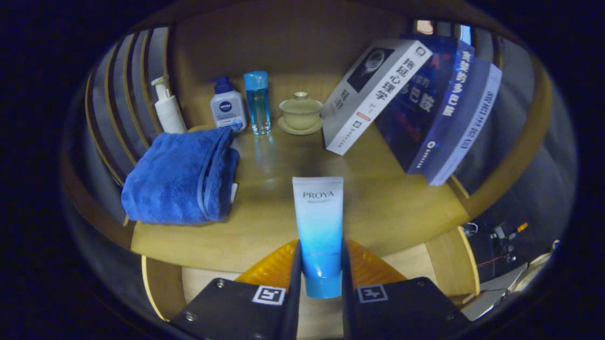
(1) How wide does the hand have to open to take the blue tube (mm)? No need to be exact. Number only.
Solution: 33
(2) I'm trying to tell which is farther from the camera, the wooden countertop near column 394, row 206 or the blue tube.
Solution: wooden countertop
